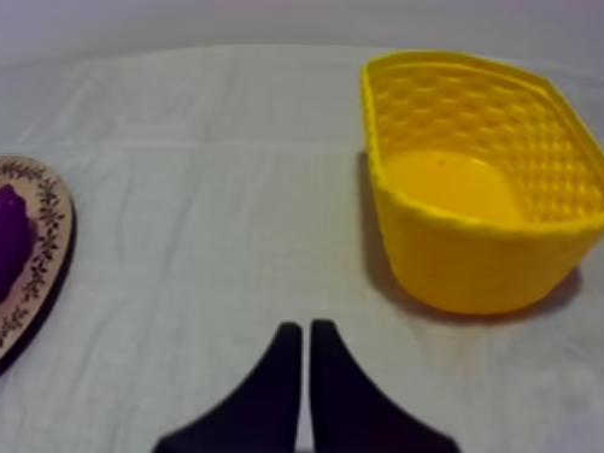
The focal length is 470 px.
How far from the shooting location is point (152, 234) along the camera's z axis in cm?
35.9

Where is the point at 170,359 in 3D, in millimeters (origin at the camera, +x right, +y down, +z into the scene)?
(-84, 85, 283)

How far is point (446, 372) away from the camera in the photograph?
27.9cm

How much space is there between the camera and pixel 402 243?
27.3 centimetres

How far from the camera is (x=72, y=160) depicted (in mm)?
429

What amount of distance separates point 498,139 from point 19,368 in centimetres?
44.0

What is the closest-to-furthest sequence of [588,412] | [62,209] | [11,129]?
[588,412] < [62,209] < [11,129]

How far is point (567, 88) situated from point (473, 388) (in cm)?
48.8

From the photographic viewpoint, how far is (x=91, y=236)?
0.357 meters

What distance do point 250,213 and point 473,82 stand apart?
229mm

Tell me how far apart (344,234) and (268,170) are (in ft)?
0.327

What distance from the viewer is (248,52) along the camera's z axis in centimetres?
58.5

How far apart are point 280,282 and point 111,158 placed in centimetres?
22.6

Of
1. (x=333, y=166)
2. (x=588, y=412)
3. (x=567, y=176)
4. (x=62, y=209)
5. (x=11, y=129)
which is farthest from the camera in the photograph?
(x=11, y=129)

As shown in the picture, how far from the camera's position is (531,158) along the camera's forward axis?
1.238 feet

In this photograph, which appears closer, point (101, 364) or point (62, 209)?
point (101, 364)

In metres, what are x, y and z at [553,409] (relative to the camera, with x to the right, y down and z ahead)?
(0.162, 0.119, 0.255)

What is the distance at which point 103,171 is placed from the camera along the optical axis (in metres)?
0.416

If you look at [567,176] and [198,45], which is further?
[198,45]

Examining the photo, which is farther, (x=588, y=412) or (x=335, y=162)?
(x=335, y=162)

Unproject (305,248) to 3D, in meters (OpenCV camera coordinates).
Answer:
(0.003, 0.017, 0.352)

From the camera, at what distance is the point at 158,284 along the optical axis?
32.5 cm

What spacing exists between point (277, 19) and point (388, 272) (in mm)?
399
